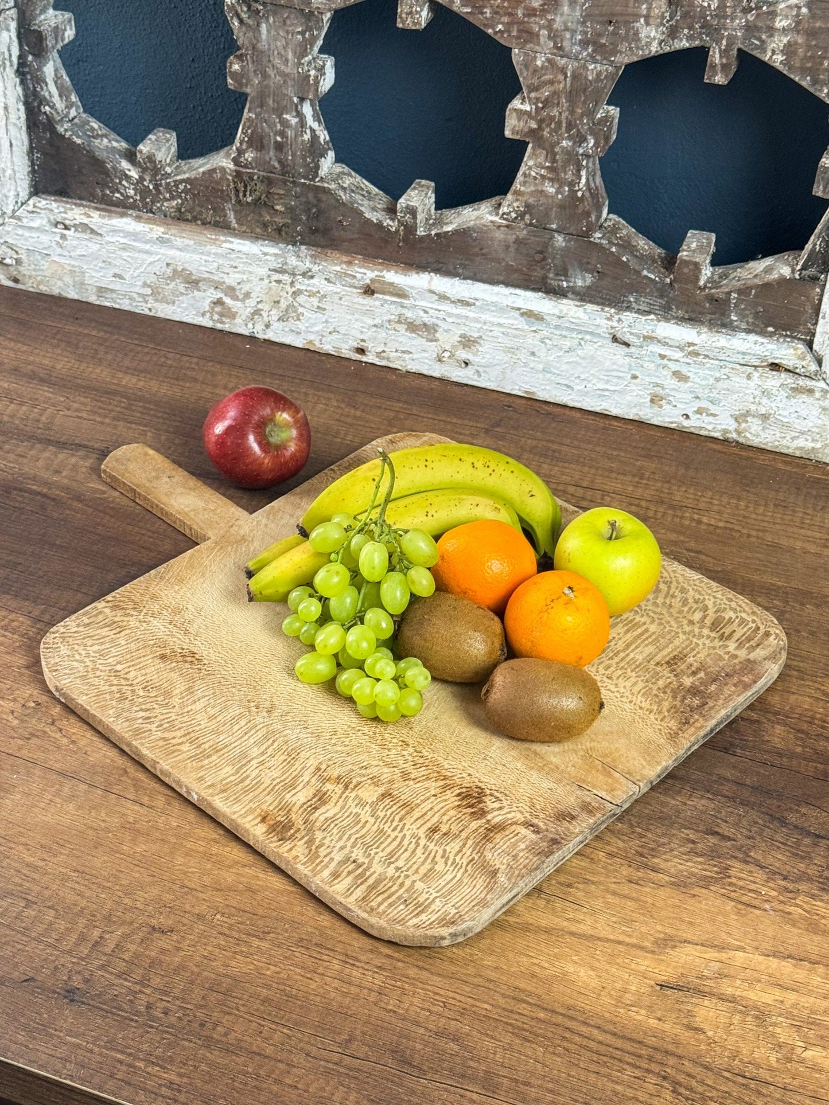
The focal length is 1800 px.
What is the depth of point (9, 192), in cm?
145.9
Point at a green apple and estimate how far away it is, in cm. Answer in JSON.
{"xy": [611, 555], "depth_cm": 110.5}
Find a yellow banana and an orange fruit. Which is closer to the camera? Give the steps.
Yellow banana: at (448, 475), depth ≈ 116.9 cm
Orange fruit: at (557, 619), depth ≈ 106.1 cm
Compare the depths: 106.1 < 116.9
Closer to the camera: orange fruit
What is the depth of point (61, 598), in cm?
116.6
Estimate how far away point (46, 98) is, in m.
1.431
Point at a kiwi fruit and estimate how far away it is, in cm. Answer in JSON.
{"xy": [541, 699], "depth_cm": 103.2}
